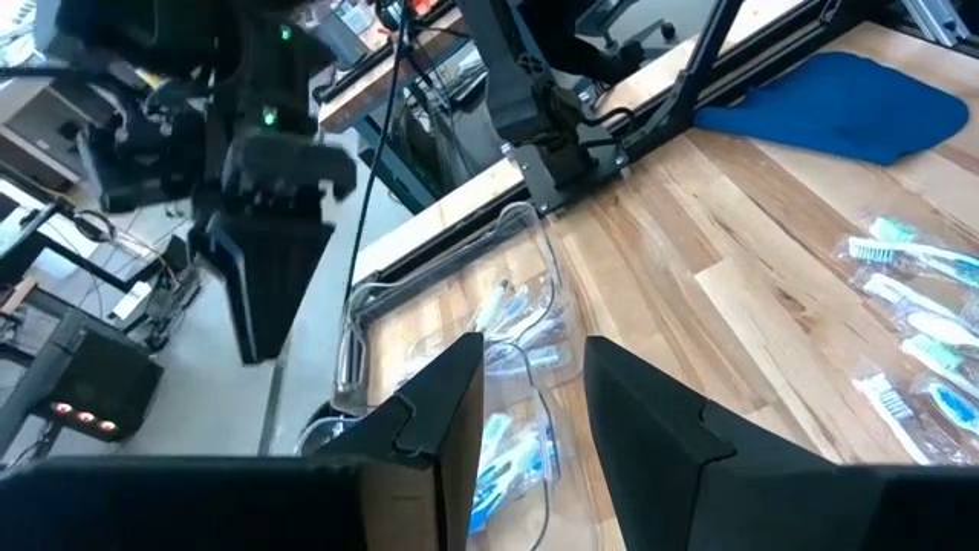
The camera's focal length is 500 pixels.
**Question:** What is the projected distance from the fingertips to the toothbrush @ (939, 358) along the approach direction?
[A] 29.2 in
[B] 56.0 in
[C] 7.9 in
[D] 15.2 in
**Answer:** C

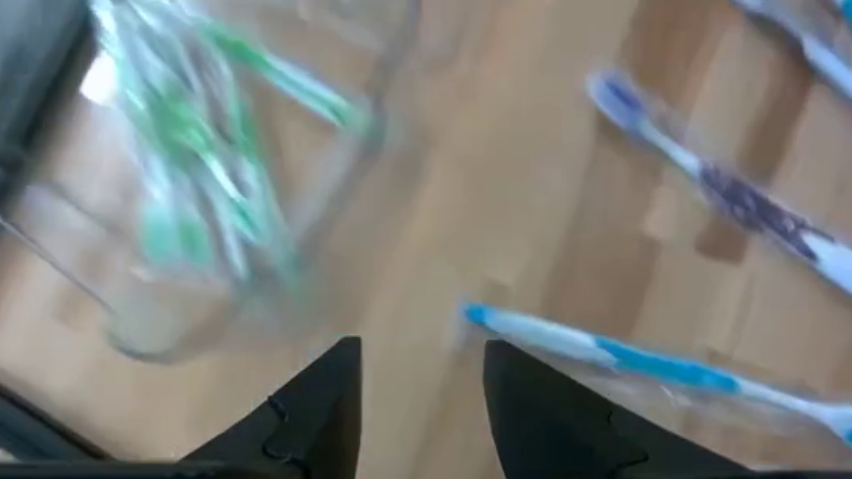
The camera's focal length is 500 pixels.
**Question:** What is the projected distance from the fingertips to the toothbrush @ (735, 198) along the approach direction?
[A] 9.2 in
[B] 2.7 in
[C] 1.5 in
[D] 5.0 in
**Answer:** D

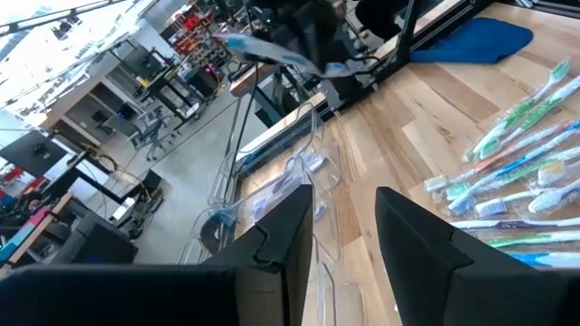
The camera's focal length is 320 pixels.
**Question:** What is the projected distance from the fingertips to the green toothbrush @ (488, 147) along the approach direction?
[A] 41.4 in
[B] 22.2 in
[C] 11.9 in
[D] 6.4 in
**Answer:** C

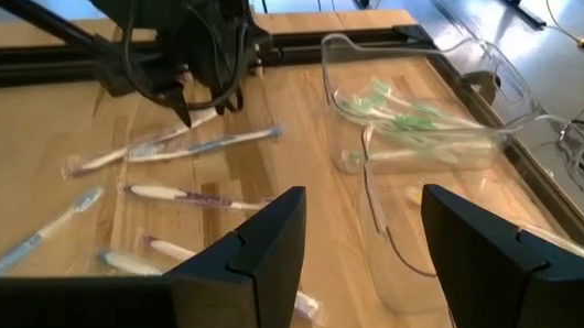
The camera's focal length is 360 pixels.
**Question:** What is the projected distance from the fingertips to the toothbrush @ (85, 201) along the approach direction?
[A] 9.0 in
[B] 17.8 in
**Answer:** A

